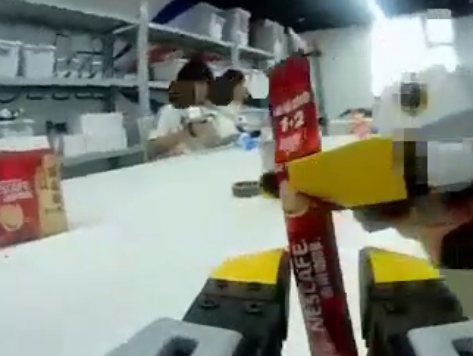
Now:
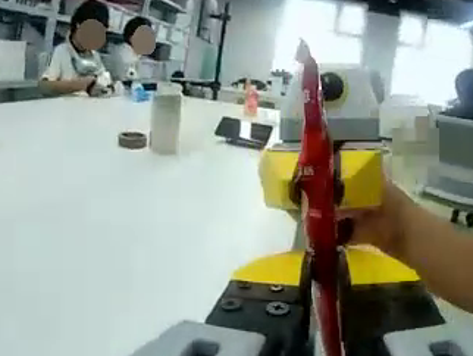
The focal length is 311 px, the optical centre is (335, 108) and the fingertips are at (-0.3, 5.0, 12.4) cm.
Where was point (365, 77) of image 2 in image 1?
[450, 80]
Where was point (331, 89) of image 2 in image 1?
[413, 97]
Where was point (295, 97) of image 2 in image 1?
[384, 113]
